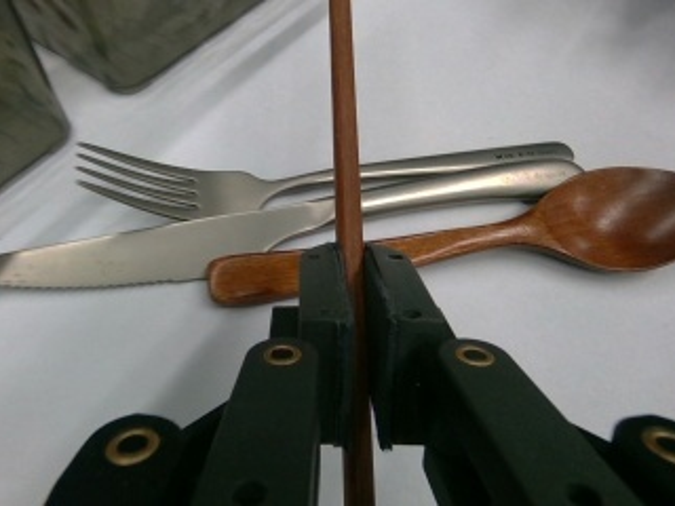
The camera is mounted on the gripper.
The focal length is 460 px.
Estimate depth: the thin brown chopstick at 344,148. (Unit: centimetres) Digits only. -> 10.1
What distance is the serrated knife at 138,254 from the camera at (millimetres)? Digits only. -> 147
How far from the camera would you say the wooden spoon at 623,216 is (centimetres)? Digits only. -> 16.9
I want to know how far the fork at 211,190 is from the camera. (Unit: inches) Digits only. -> 6.5
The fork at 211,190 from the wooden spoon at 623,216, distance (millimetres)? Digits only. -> 148
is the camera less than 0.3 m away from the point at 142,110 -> yes
